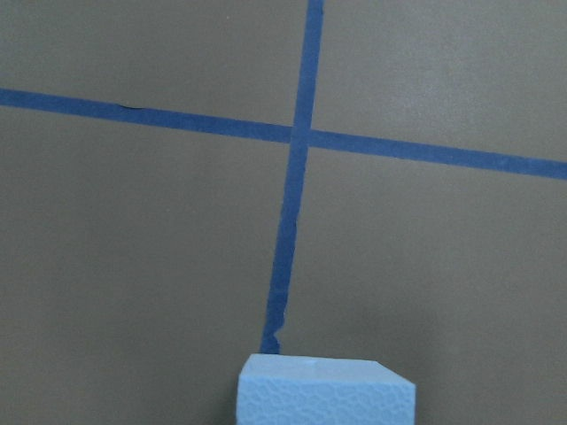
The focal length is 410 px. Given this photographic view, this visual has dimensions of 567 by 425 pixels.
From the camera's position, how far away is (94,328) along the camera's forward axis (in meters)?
0.20

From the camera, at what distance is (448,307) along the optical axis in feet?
0.67

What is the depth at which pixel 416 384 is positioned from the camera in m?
0.20

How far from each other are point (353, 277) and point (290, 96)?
0.10 metres

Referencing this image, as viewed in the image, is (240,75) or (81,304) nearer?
(81,304)

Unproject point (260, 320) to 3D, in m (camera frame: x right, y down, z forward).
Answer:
(-0.011, 0.055, 0.203)

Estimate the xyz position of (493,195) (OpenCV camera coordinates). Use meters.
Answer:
(0.111, -0.008, 0.216)

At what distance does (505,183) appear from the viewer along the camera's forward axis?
0.713ft

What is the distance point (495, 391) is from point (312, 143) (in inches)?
6.02

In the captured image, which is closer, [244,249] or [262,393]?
[262,393]

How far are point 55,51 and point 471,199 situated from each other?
247 mm

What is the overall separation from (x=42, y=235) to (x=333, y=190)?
0.15m

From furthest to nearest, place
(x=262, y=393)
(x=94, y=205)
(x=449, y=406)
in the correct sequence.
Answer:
(x=94, y=205) > (x=449, y=406) > (x=262, y=393)

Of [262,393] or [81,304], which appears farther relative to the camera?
[81,304]

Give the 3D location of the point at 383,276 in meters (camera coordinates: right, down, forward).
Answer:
(0.050, 0.033, 0.207)

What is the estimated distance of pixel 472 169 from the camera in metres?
0.22

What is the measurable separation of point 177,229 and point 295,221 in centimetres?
6.1

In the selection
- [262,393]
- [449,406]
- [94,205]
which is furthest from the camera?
[94,205]

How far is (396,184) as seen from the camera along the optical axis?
218mm

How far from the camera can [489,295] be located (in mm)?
205

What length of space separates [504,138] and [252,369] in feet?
0.59

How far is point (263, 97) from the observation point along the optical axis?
0.746 ft

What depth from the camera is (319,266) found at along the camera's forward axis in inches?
8.20
